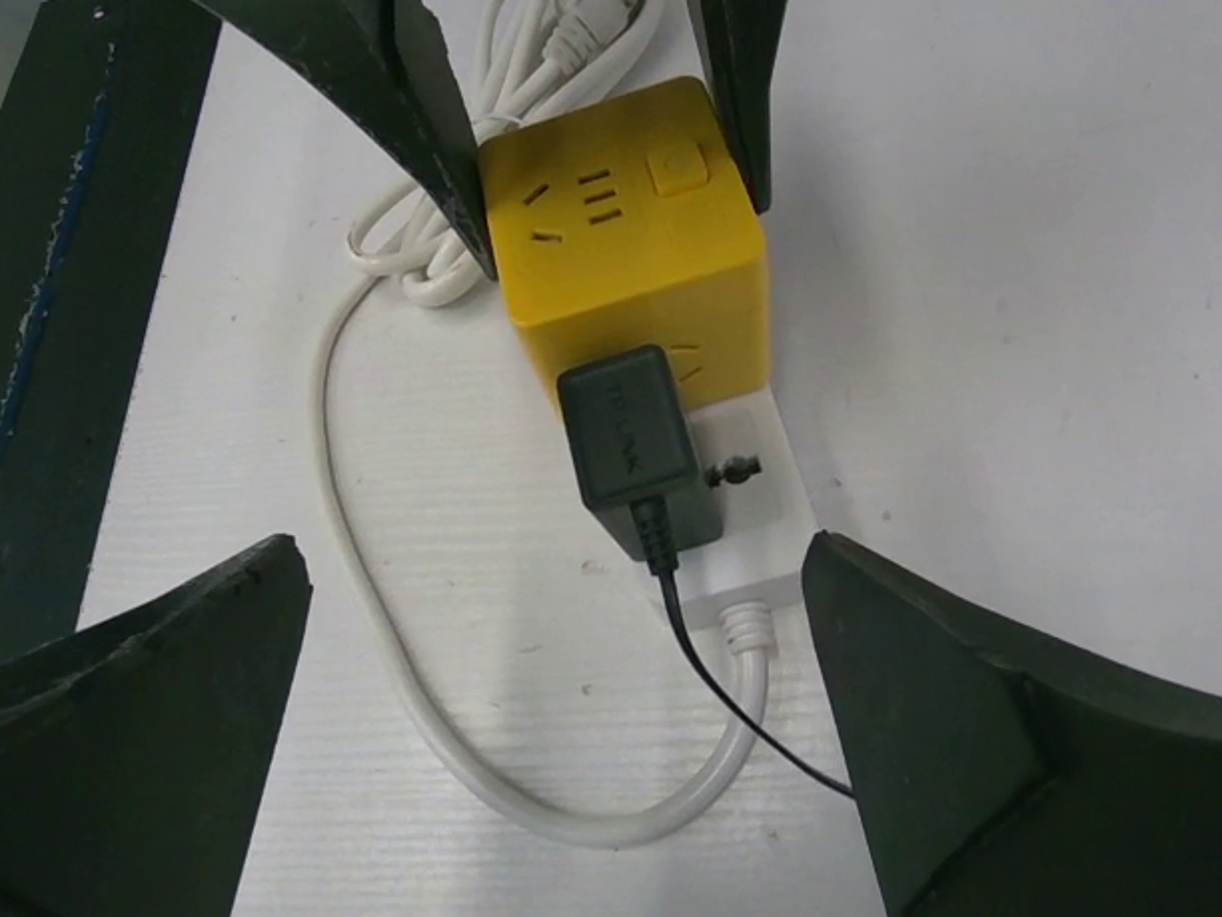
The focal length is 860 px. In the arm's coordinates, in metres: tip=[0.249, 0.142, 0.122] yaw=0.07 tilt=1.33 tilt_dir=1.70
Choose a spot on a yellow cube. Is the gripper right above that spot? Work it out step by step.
Yellow cube: pixel (623, 214)
Spot straight below the gripper: (647, 657)
Error right in the image ≈ 0.014 m (measured parallel to the ground, though from here the point appears left of the landing spot)
Error up in the image ≈ 0.077 m
Image right, in the arm's axes = (cos(yaw), sin(yaw)) = (cos(0.07), sin(0.07)) = (0.998, 0.070)
Image up, in the arm's axes = (-sin(yaw), cos(yaw)) = (-0.070, 0.998)
Move = error right · image right + error up · image up = 0.014 · (0.998, 0.070) + 0.077 · (-0.070, 0.998) = (0.009, 0.078) m
Target = tip + move = (0.249, 0.142) + (0.009, 0.078) = (0.258, 0.220) m
Length of the move = √(0.009² + 0.078²) = 0.079 m
Lined up (within 0.02 m)? 0.079 ≥ 0.02, so no
